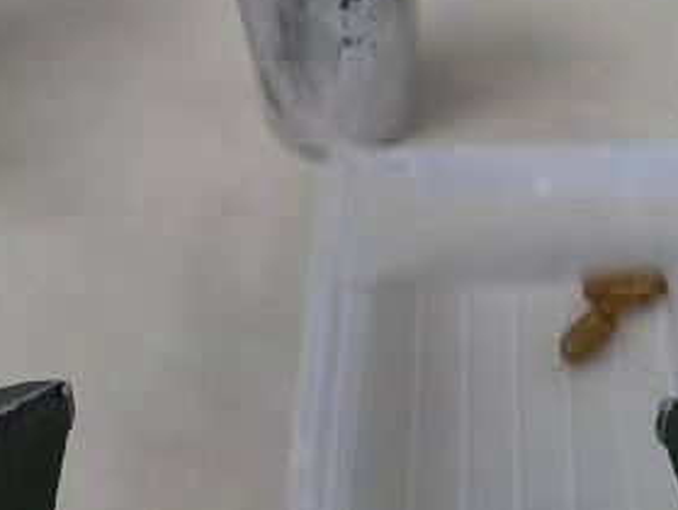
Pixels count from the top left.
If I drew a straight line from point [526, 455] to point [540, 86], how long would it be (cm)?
Approx. 13.5cm.
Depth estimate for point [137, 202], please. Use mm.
Approx. 311mm.
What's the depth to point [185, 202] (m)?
Approx. 0.310m.
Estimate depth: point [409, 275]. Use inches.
Approx. 11.2in.
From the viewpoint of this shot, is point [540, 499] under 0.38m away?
Yes.
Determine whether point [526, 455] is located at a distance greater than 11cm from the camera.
Yes.
